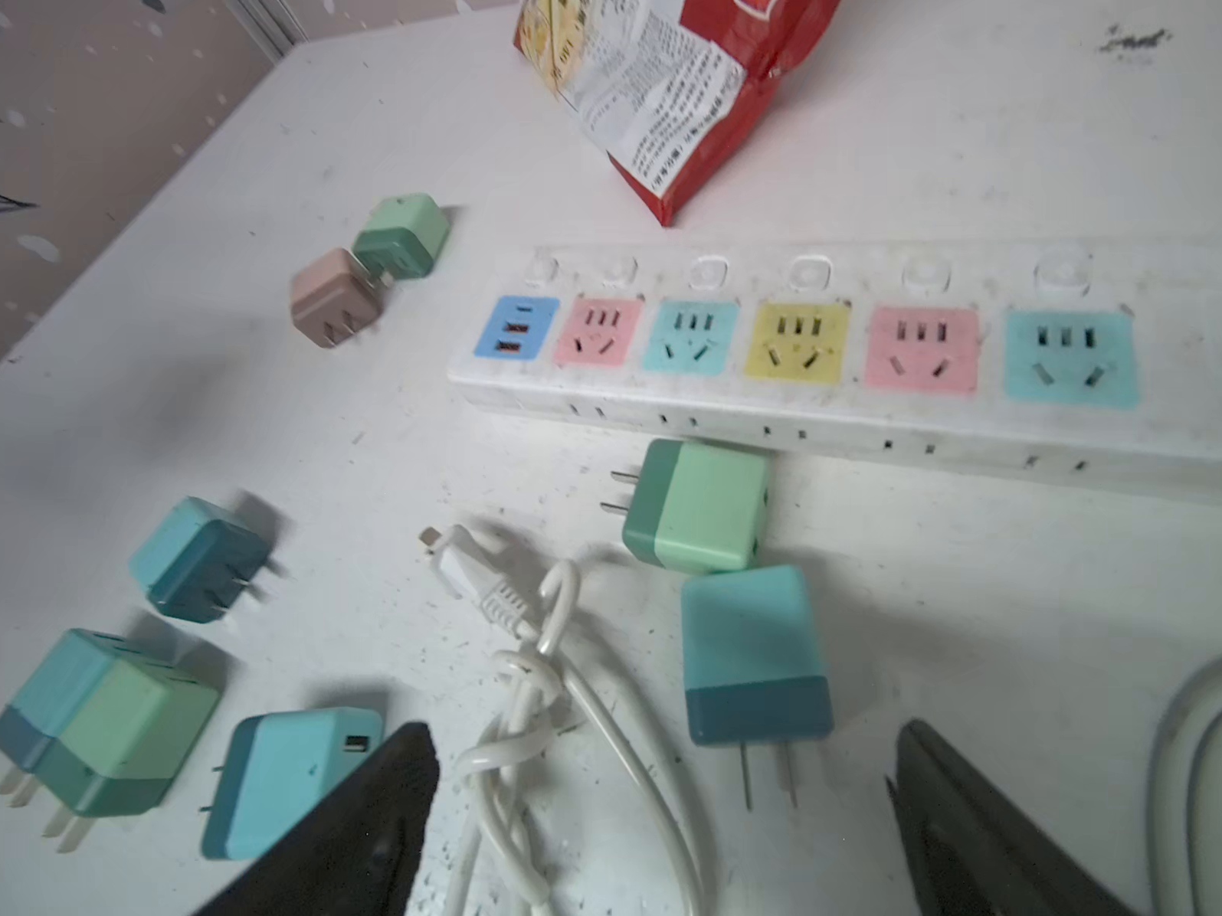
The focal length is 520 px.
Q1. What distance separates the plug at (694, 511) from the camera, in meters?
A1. 0.176 meters

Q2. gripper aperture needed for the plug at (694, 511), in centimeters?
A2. 4.6 centimeters

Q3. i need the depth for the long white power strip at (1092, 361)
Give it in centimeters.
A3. 15.9 centimeters

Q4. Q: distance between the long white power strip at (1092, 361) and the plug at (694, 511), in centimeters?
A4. 13.1 centimeters

